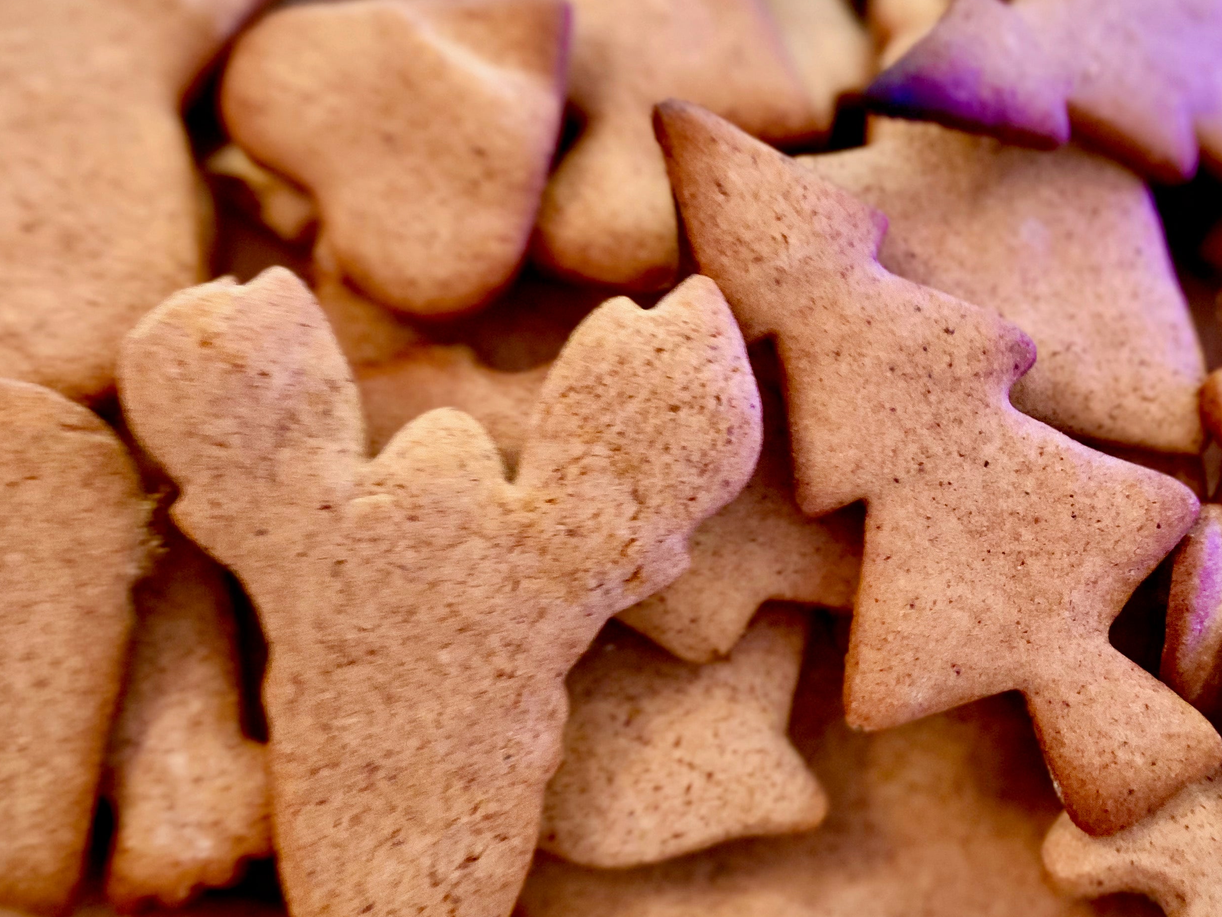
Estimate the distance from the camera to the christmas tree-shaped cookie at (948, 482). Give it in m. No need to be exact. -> 0.25
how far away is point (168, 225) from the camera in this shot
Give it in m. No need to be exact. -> 0.27
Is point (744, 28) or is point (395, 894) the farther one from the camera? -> point (744, 28)
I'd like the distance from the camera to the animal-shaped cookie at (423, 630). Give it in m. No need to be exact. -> 0.24
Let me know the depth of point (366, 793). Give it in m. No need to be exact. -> 0.24
